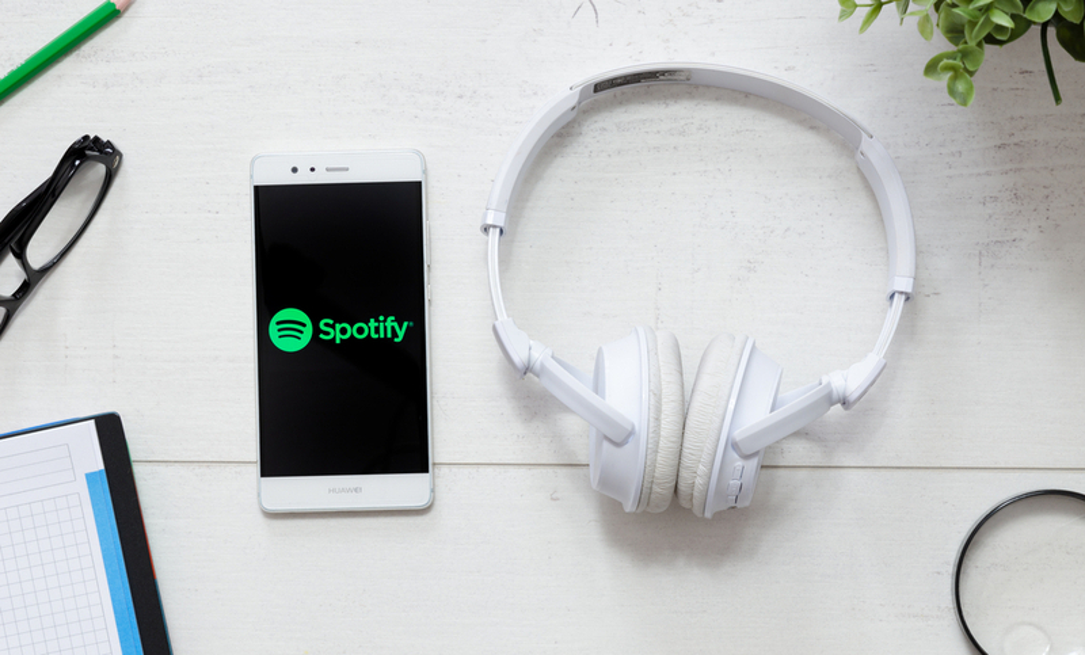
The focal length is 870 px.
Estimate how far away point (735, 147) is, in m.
0.368
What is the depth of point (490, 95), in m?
0.370
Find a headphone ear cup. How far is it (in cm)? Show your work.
Pixel: (707, 418)
Opposite edges: (686, 507), (726, 335)
Apparent span = √((726 − 686)² + (507 − 335)²) = 177 px
Actual span ≈ 6.6 cm
Distance = focal length × actual span ÷ apparent span = 870 × 6.6 ÷ 177 = 32.4 cm
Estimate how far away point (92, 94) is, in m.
0.376
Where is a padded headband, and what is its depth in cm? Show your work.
Pixel: (730, 80)
Opposite edges: (482, 227), (913, 251)
Apparent span = √((913 − 482)² + (251 − 227)²) = 432 px
Actual span ≈ 17.0 cm
Distance = focal length × actual span ÷ apparent span = 870 × 17.0 ÷ 432 = 34.2 cm
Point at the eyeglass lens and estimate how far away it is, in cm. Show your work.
Pixel: (67, 214)
Opposite edges: (31, 266), (101, 163)
Apparent span = √((101 − 31)² + (266 − 163)²) = 125 px
Actual span ≈ 5.4 cm
Distance = focal length × actual span ÷ apparent span = 870 × 5.4 ÷ 125 = 37.6 cm
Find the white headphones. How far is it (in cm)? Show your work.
Pixel: (727, 365)
Opposite edges: (662, 507), (747, 72)
Apparent span = √((747 − 662)² + (507 − 72)²) = 443 px
Actual span ≈ 16.6 cm
Distance = focal length × actual span ÷ apparent span = 870 × 16.6 ÷ 443 = 32.6 cm
